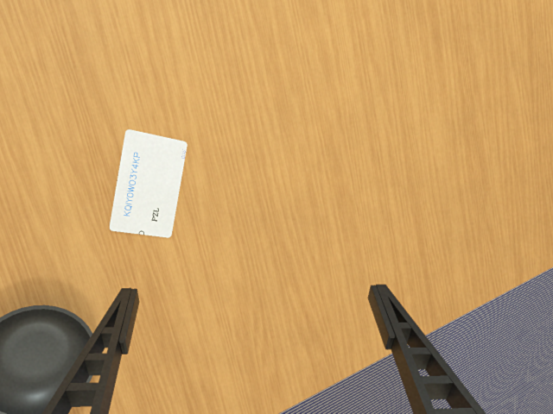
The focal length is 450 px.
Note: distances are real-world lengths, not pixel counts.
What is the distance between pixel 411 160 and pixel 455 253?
0.136 m

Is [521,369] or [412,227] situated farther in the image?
[521,369]

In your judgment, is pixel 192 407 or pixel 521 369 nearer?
pixel 192 407

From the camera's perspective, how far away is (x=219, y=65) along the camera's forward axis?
403mm

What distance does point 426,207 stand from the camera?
540 millimetres

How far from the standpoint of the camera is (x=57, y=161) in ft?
1.135

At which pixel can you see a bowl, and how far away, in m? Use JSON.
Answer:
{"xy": [25, 358], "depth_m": 0.345}

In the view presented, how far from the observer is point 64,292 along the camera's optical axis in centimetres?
35.8

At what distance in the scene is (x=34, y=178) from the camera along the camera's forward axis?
1.112ft

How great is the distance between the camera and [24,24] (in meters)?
0.326

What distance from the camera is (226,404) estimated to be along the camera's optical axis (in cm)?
44.1

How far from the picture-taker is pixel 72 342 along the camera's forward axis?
36.0 cm

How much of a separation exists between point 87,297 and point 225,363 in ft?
0.486

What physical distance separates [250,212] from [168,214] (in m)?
0.080

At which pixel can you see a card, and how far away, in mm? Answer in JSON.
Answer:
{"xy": [148, 185], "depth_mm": 381}

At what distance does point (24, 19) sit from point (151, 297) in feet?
0.800

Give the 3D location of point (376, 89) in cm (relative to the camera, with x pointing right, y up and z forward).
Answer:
(10.5, 12.5, 48.9)

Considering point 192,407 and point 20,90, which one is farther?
point 192,407

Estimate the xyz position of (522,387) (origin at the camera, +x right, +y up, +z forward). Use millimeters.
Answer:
(875, -648, 1694)
